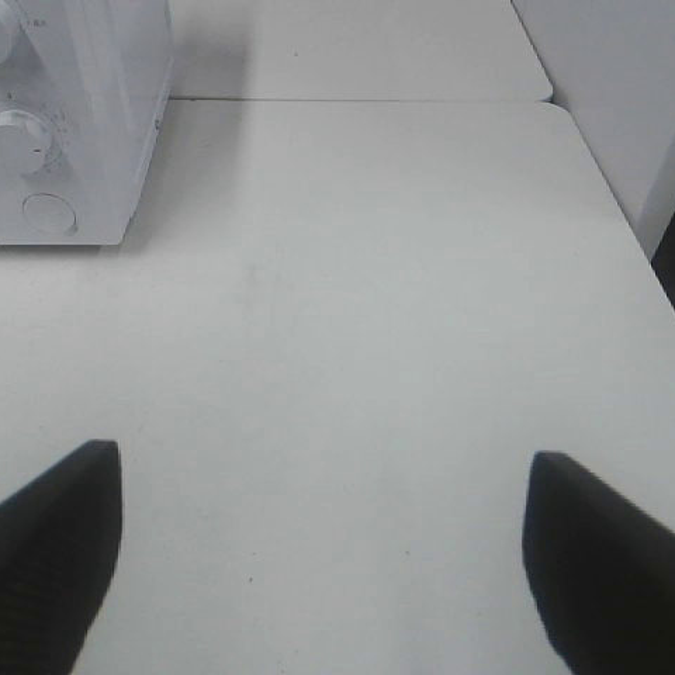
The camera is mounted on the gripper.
**To measure how far the round button seen at (x=48, y=214) is from the gripper, holding the tape's zero end at the gripper, which way would the tape run as seen from the camera, right or left?**
left

**Hooking the microwave seen at (x=24, y=106) and towing it rightward across the picture would take it which way, toward the centre or away from the centre?**
toward the centre

